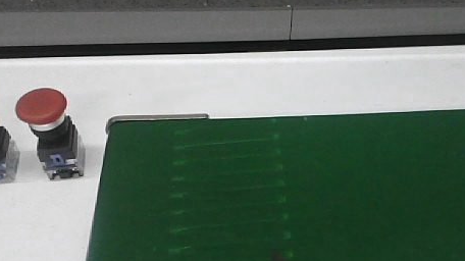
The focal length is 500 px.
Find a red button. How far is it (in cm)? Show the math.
Pixel: (40, 106)
Endpoints: (16, 106), (65, 106)
Apparent span = 65 - 16 = 49 px
Actual span ≈ 3.7 cm
Distance from the camera = focal length · actual span / apparent span = 500 · 3.7 / 49 = 37.8 cm
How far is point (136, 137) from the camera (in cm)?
38.5
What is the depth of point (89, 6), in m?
0.502
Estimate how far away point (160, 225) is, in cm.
33.7
